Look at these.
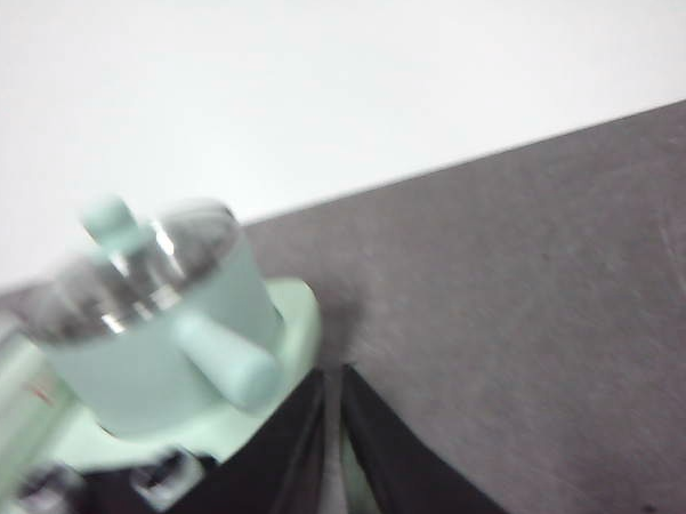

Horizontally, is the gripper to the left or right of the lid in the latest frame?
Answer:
right
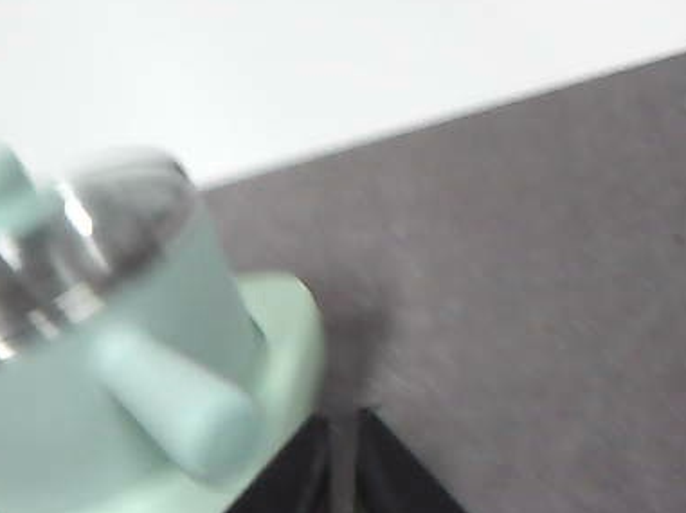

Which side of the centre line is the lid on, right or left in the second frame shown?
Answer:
left
